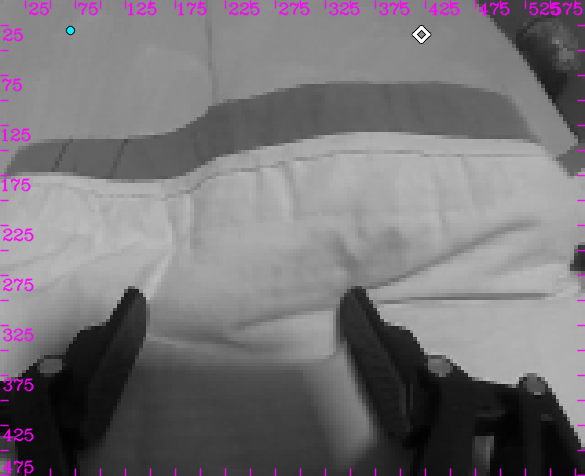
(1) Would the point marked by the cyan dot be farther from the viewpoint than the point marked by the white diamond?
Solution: nope
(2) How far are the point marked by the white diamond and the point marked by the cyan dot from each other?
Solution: 51.9 centimetres
